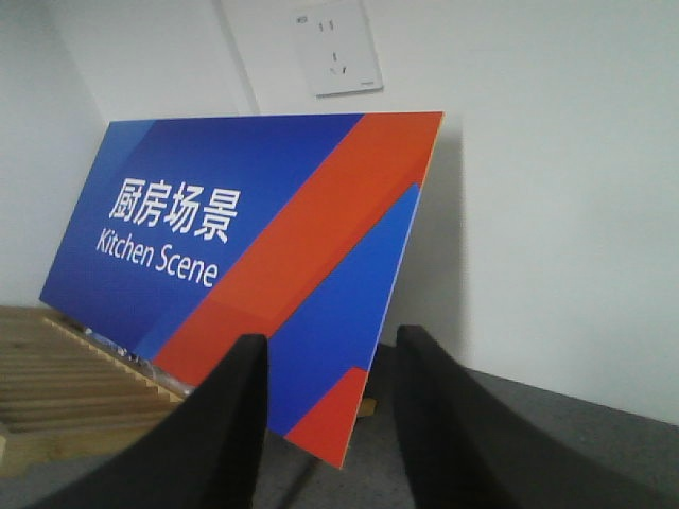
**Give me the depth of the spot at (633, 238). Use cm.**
45.1 centimetres

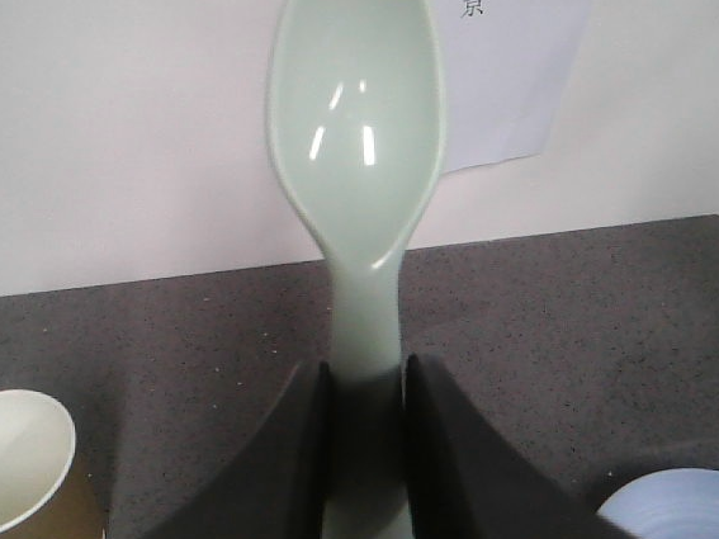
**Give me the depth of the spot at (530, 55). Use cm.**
51.1 centimetres

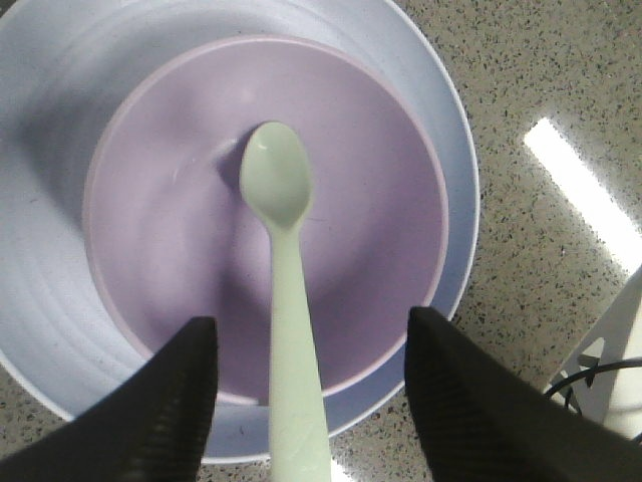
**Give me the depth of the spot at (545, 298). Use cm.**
27.7 centimetres

